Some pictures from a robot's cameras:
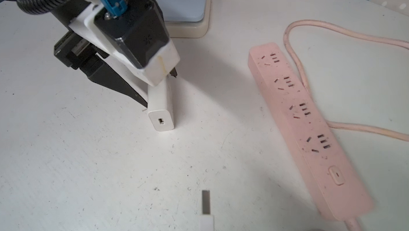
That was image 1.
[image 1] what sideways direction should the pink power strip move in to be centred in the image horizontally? Left
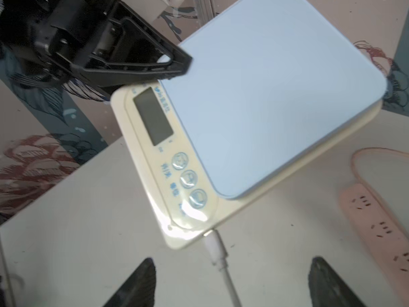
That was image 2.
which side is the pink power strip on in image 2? Right
